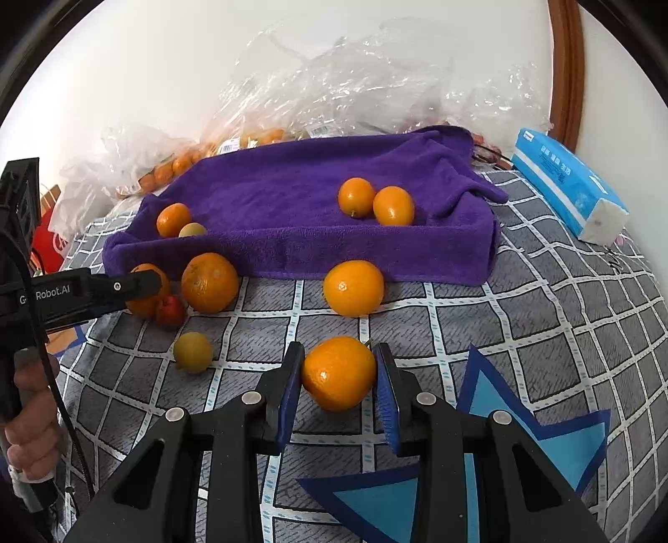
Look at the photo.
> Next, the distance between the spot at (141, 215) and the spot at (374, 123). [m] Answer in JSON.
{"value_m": 0.322}
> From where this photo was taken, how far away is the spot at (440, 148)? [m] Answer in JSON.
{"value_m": 0.229}
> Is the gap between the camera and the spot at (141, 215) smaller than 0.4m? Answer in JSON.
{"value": true}
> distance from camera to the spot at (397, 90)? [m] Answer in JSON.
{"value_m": 0.252}
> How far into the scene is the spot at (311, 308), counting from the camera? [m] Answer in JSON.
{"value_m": 0.161}
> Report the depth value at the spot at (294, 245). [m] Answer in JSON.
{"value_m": 0.158}
